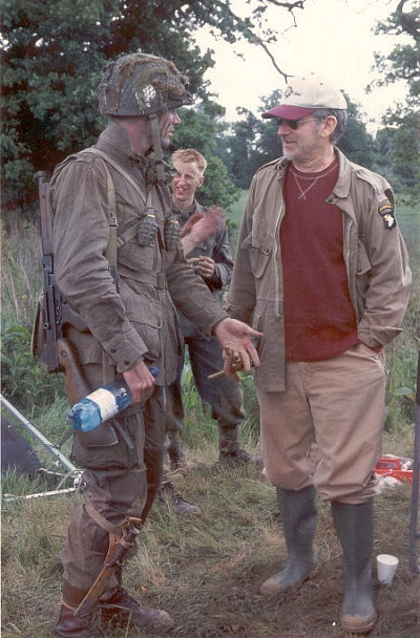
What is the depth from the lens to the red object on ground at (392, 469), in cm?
530.9
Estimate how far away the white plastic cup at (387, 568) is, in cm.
376.6
